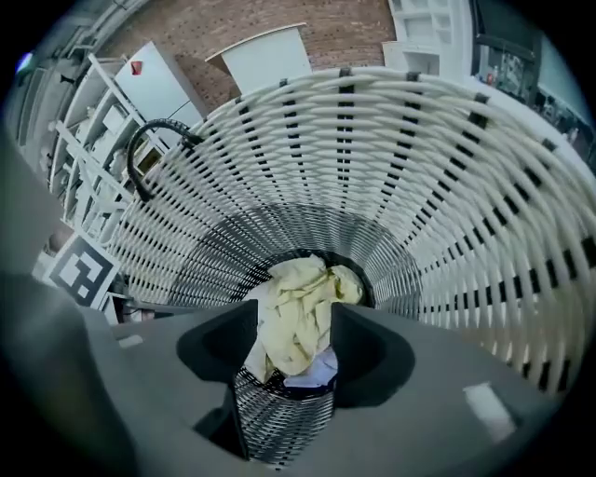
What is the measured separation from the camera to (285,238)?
0.952 ft

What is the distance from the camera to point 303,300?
0.926ft

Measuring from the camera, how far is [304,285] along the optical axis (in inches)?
11.33

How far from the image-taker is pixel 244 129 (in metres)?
0.115

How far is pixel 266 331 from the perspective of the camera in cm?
26.0

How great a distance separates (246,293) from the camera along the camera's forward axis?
0.343m

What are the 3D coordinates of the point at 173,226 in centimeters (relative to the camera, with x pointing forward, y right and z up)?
(19.0, -20.4, 1.2)

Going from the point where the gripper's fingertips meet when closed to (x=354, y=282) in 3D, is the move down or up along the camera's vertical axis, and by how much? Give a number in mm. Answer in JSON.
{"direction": "down", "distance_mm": 47}

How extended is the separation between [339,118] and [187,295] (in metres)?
0.361

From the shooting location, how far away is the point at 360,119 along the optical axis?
0.247 feet

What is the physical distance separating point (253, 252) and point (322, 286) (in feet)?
0.564

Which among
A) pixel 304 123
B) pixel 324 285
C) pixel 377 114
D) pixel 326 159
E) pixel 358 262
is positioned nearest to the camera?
pixel 377 114

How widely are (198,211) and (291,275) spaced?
0.223 metres

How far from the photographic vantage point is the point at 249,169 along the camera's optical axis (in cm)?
16.0

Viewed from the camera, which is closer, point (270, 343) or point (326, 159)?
point (326, 159)

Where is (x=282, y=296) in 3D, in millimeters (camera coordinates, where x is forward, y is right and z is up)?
(288, -29, -136)

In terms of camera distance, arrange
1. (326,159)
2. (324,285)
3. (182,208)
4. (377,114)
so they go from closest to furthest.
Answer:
(377,114)
(326,159)
(182,208)
(324,285)

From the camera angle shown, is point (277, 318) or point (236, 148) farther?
point (277, 318)

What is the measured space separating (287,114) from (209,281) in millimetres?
325

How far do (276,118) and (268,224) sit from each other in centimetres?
18.0

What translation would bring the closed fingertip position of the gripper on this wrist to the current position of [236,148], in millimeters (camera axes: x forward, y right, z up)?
(29, -60, 149)

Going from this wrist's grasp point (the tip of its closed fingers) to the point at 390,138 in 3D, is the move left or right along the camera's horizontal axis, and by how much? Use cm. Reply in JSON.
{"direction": "right", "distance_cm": 7.3}

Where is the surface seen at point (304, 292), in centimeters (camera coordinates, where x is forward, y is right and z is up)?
(28.4, 1.9, -12.3)

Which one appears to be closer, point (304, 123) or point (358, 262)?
point (304, 123)

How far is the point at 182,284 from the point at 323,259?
0.979 ft

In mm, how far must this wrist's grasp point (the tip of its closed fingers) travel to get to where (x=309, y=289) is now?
193

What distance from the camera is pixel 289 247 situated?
31.2cm
